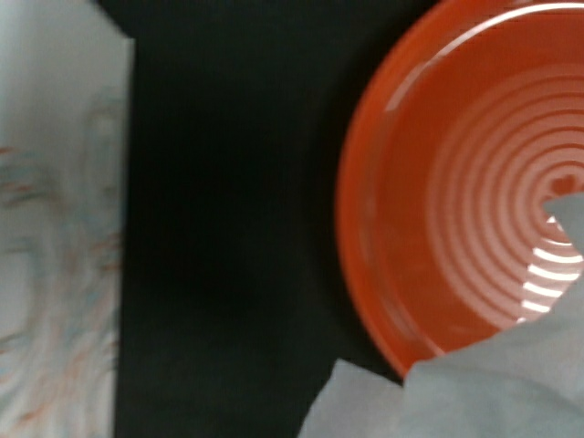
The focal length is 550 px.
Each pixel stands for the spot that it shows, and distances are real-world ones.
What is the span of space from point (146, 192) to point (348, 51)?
101 millimetres

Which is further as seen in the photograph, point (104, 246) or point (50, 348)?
point (104, 246)

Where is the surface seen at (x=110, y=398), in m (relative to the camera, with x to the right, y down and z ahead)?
(-0.074, 0.073, 0.228)

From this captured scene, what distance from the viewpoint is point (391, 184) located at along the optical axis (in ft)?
0.737

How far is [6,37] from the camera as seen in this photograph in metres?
0.133

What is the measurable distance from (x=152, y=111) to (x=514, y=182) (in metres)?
0.149

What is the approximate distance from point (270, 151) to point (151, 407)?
0.116 m

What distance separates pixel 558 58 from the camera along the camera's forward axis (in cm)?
22.3

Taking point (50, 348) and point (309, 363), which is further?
point (309, 363)

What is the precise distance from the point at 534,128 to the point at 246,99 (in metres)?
0.116

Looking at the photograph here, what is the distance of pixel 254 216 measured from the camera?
0.228m

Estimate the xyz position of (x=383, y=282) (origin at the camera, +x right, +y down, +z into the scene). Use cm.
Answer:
(3.7, 2.5, 22.3)

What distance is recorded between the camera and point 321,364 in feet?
0.747

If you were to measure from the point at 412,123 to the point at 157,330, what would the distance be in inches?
5.28

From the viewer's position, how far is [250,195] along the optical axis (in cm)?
22.8

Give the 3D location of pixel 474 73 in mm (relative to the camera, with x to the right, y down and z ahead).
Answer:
(72, -59, 224)

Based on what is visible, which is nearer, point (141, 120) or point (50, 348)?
point (50, 348)

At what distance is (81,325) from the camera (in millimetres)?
191

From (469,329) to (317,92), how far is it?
0.114 m

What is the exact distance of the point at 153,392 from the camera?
22.9cm

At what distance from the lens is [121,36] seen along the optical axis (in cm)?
22.1
